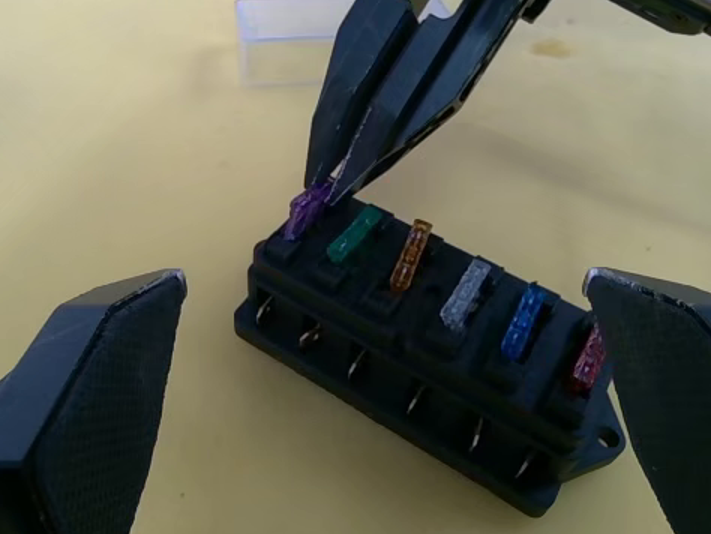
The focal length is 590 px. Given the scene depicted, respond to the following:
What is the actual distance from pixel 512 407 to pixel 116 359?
3.74 inches

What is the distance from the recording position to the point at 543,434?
138 millimetres

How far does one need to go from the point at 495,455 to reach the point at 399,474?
0.081 ft

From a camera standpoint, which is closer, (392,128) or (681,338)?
(681,338)

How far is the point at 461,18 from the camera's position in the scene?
0.14 m

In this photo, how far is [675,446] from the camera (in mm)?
80

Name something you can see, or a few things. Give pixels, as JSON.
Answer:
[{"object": "clear cover", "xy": [285, 32]}]

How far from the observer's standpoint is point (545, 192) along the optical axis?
21.5 centimetres

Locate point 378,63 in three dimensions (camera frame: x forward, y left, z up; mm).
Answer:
(148, -6, 52)

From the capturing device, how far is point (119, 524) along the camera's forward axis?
0.246 ft

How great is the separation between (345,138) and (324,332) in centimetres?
5.3

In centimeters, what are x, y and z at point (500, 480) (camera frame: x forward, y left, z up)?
(14.7, -3.5, -5.2)

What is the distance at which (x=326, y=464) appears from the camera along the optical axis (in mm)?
152

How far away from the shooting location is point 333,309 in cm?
15.2

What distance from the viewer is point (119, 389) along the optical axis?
73mm

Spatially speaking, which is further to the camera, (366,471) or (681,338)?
(366,471)
